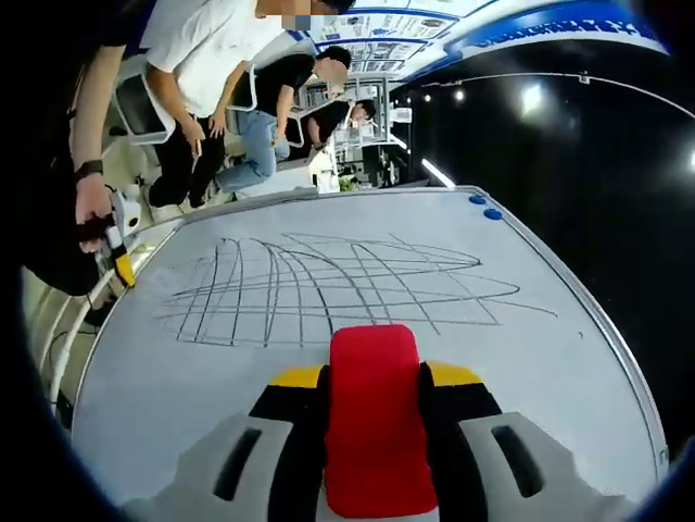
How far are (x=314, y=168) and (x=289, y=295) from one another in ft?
6.20

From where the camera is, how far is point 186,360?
130 millimetres

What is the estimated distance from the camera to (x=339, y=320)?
16.5 centimetres

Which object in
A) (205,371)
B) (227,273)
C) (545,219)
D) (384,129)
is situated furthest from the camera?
(384,129)

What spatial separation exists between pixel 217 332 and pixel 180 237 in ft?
0.94

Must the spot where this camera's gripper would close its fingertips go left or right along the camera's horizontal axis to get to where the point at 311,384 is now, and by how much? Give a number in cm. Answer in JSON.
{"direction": "left", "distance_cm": 3.7}

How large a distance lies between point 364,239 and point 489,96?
2.98m

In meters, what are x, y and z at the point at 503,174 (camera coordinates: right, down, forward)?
(1.500, -0.982, 2.083)

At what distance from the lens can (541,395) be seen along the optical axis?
96 mm

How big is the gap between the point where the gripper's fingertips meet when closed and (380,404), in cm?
3.0

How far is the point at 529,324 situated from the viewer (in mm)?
142

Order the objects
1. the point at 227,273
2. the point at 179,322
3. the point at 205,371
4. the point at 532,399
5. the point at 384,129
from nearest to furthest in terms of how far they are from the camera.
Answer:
the point at 532,399, the point at 205,371, the point at 179,322, the point at 227,273, the point at 384,129

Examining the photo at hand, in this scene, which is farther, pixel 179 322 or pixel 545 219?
pixel 545 219

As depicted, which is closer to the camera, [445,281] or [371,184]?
[445,281]

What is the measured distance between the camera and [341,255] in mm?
230

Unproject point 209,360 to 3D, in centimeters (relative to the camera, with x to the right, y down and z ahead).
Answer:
(-12.1, 7.4, 13.3)

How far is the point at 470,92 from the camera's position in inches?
87.48

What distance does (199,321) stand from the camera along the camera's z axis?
164 mm

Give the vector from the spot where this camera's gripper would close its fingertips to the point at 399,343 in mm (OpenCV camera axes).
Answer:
(7, -8, 1)

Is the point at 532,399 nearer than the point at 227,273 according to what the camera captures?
Yes

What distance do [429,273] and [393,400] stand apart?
0.12 m

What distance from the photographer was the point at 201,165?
32.97 inches

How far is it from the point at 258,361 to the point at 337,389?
2.64 inches

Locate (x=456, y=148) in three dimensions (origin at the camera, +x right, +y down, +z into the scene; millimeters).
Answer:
(1280, -1653, 2832)

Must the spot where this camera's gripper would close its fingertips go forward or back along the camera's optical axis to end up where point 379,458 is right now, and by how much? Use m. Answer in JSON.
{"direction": "back", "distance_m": 0.046}

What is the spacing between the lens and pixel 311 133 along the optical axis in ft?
6.11

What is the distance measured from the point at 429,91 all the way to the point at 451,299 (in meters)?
4.42
